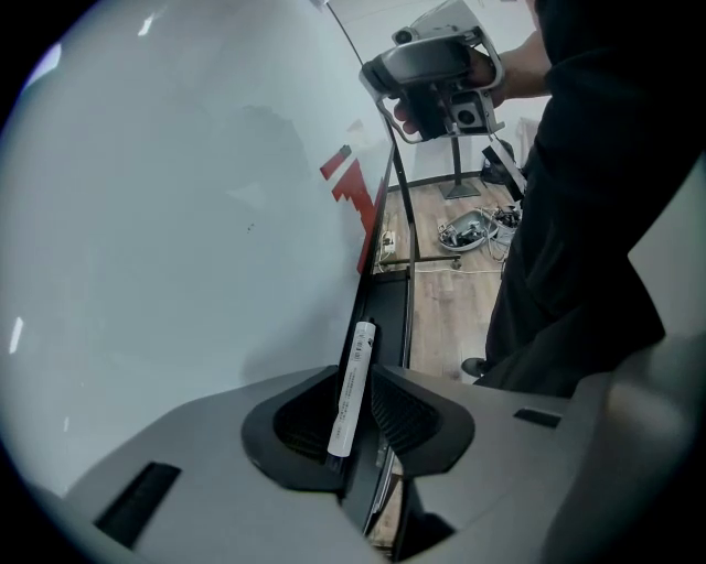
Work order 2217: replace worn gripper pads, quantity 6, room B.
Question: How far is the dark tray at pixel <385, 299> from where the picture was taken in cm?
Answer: approx. 15.0 cm

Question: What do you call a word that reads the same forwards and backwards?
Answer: A palindrome

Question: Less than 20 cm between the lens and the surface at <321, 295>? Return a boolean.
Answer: true

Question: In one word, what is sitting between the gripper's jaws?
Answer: Marker

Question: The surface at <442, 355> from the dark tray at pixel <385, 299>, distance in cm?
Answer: approx. 78.8 cm

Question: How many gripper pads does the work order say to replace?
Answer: 6 gripper pads

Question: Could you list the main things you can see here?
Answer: I can see a whiteboard with a black ledge, a white marker, a person in dark clothes holding a device, and a basin of cables and parts on a wooden floor.

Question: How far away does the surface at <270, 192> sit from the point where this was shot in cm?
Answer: approx. 7.4 cm

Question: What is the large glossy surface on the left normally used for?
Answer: It is normally used for writing and drawing things that can be wiped off later.

